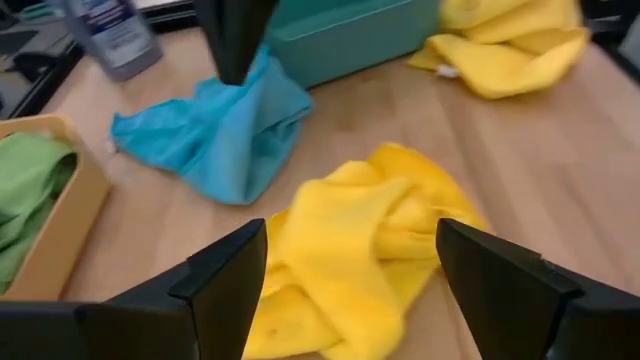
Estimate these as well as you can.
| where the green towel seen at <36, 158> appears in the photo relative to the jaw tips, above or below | above |
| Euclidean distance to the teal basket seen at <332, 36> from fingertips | 30 centimetres |
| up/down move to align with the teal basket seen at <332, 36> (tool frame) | up by 9 centimetres |
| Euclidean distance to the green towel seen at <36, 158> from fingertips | 33 centimetres |
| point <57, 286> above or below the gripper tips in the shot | below |
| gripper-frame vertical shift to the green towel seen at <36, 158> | down by 2 centimetres |
